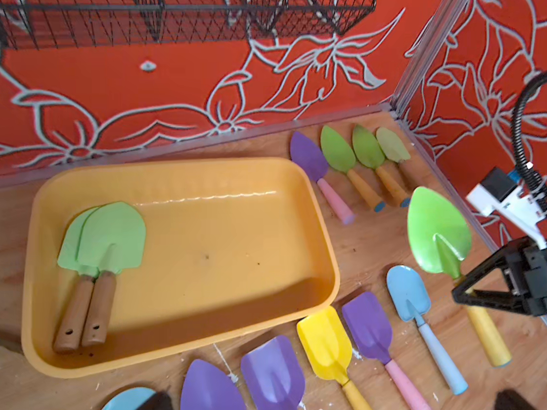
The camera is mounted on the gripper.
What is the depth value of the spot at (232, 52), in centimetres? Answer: 56.5
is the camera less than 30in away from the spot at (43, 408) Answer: Yes.
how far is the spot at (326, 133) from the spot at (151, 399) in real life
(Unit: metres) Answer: 0.655
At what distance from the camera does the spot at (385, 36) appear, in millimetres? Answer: 680
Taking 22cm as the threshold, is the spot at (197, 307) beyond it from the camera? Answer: Yes.
